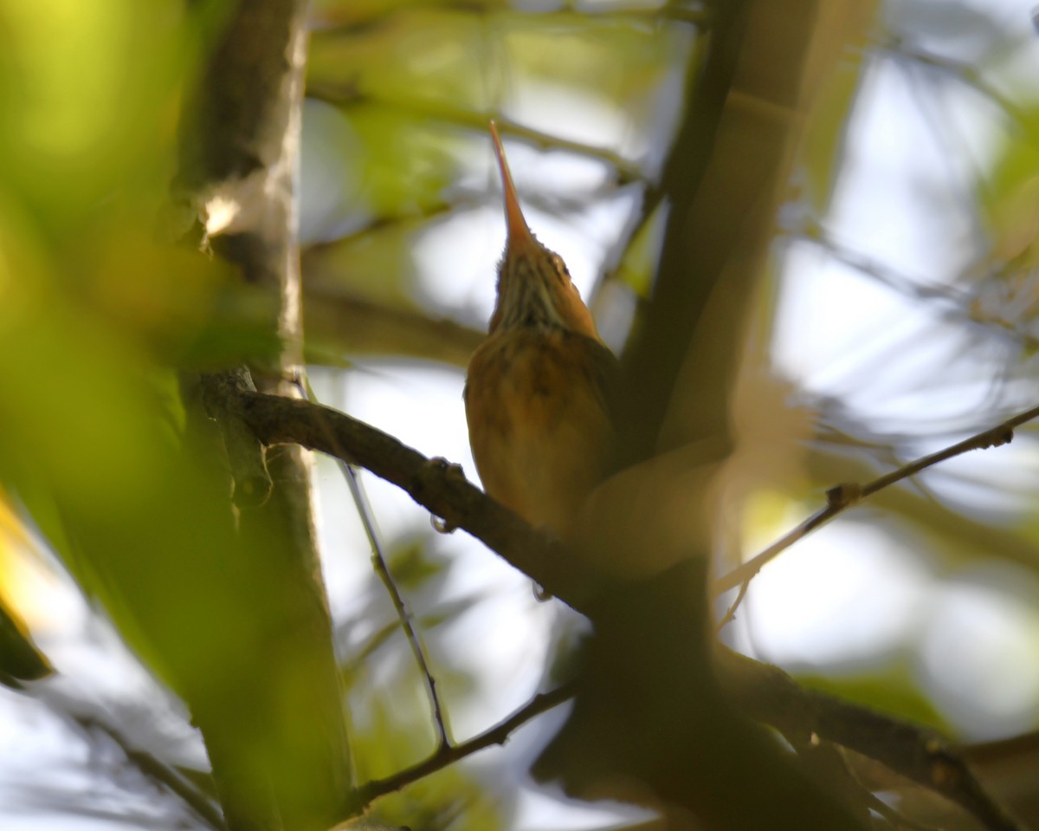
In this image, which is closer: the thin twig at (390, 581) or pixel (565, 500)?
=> The thin twig at (390, 581).
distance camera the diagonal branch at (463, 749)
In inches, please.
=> 21.1 in.
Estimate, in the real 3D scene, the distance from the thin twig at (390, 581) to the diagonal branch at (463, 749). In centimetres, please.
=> 8.5 cm.
